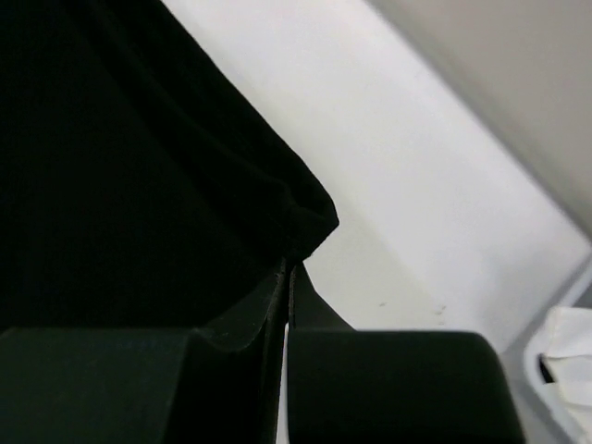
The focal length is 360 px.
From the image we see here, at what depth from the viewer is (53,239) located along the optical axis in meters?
0.220

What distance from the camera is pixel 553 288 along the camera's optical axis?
54.2 cm

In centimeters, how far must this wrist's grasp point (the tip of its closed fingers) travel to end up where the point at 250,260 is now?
6.4

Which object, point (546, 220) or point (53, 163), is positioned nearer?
point (53, 163)

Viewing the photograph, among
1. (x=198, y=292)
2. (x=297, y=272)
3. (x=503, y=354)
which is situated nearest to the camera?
(x=297, y=272)

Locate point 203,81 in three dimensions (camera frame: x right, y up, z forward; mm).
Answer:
(-66, 91, 239)

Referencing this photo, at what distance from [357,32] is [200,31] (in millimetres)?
273

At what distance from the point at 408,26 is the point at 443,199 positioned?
34.3cm

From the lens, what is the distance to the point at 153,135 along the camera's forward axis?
22.6 centimetres

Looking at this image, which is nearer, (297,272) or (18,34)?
(297,272)

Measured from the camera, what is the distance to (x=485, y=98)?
2.056ft

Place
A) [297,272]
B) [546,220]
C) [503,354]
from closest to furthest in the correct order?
[297,272]
[503,354]
[546,220]

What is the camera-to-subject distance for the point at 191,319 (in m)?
0.217

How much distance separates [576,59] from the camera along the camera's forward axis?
48.8 centimetres

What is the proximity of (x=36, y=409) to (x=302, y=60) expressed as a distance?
63.7 centimetres

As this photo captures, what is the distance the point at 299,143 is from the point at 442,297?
11.89 inches

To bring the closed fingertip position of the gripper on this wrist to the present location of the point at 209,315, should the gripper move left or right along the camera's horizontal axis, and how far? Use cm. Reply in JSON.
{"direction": "left", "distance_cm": 5.1}

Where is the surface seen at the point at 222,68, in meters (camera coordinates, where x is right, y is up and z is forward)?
(-0.128, 0.236, 0.566)

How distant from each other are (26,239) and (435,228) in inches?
19.13

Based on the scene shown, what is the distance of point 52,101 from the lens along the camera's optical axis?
0.229 m

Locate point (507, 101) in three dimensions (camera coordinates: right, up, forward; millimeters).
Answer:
(339, 197, 600)

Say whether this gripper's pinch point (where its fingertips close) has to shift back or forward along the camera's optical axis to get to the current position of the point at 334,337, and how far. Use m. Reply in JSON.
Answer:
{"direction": "back", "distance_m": 0.115}

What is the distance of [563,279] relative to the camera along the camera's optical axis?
0.551 m

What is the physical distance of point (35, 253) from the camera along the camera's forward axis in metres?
0.217

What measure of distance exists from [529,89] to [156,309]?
613 mm

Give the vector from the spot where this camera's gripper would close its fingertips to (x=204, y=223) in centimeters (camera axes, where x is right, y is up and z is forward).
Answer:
(-5.3, 1.7, 6.7)

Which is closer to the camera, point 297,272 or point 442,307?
point 297,272
